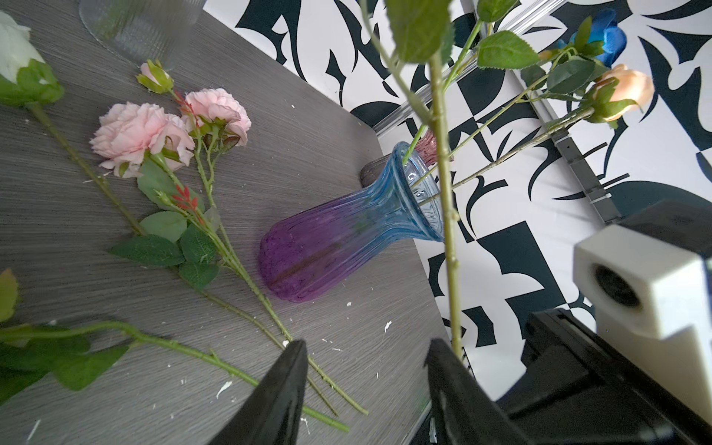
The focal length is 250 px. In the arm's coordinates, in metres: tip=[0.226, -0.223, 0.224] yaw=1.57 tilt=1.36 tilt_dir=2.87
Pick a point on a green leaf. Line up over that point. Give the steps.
Green leaf: pixel (505, 51)
Where the gripper would land: (145, 417)
Error right in the image: about 0.037 m
Error up in the image: about 0.193 m
Image right, in the arm's axes = (cos(yaw), sin(yaw)) = (cos(1.57), sin(1.57)) = (0.001, 1.000)
Image up, in the arm's axes = (-sin(yaw), cos(yaw)) = (-1.000, 0.001)
Move = error right * image right + error up * image up = 0.037 * (0.001, 1.000) + 0.193 * (-1.000, 0.001) = (-0.193, 0.037) m
Goal = tip + move = (0.226, -0.223) + (-0.193, 0.037) = (0.033, -0.186) m
Length of the move = sqrt((-0.193)^2 + 0.037^2) = 0.197 m
Lined up before moving (within 0.02 m)? 0.197 >= 0.02, so no
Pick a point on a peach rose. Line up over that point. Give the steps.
Peach rose: pixel (213, 104)
Where the gripper would land: (145, 417)
Error right in the image: about -0.091 m, after correcting for the viewing angle (in raw pixels, the point is right of the landing spot)
Error up in the image: about 0.263 m
Image right, in the arm's axes = (cos(yaw), sin(yaw)) = (cos(1.57), sin(1.57)) = (0.001, 1.000)
Image up, in the arm's axes = (-sin(yaw), cos(yaw)) = (-1.000, 0.001)
Move = error right * image right + error up * image up = -0.091 * (0.001, 1.000) + 0.263 * (-1.000, 0.001) = (-0.263, -0.091) m
Goal = tip + move = (0.226, -0.223) + (-0.263, -0.091) = (-0.037, -0.314) m
Length of the move = sqrt((-0.263)^2 + (-0.091)^2) = 0.278 m
Lined up before moving (within 0.02 m)? 0.278 >= 0.02, so no
